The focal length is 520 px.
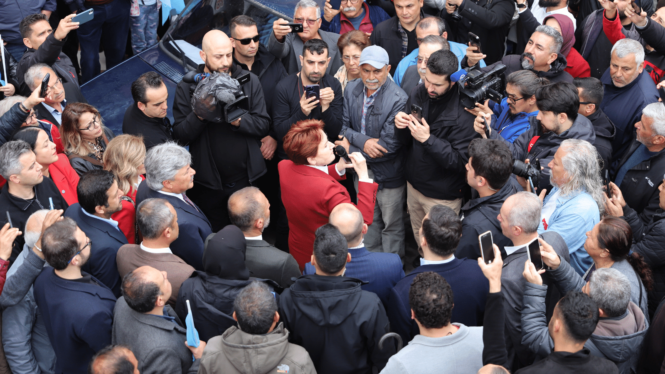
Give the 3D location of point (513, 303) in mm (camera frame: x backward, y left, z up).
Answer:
(-3020, -1057, -680)

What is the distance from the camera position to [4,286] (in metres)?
3.07

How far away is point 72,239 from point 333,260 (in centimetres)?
148

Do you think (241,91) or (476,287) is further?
(241,91)

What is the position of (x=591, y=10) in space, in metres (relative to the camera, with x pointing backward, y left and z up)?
(-6.36, -3.18, 2.17)

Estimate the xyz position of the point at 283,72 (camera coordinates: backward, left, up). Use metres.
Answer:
(-5.43, 0.52, 1.20)

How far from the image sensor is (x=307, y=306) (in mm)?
2777

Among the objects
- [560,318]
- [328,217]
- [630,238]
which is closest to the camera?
[560,318]

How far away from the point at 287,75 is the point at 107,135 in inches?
73.1

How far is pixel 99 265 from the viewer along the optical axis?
3.35 meters

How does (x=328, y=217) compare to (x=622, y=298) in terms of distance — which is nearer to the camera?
(x=622, y=298)

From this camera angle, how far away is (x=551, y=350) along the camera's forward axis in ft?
9.13

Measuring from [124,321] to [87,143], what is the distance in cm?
208

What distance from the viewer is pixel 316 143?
3.86 metres

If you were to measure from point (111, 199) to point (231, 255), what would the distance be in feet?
3.64

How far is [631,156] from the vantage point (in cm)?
438

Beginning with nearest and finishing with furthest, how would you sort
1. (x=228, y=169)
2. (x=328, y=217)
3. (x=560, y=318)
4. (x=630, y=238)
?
(x=560, y=318)
(x=630, y=238)
(x=328, y=217)
(x=228, y=169)

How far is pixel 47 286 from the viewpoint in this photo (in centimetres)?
298

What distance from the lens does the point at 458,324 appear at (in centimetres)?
267

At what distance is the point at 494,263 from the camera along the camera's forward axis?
9.09ft

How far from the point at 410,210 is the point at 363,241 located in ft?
1.92

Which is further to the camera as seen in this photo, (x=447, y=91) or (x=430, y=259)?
(x=447, y=91)

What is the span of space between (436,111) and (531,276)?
1957 millimetres
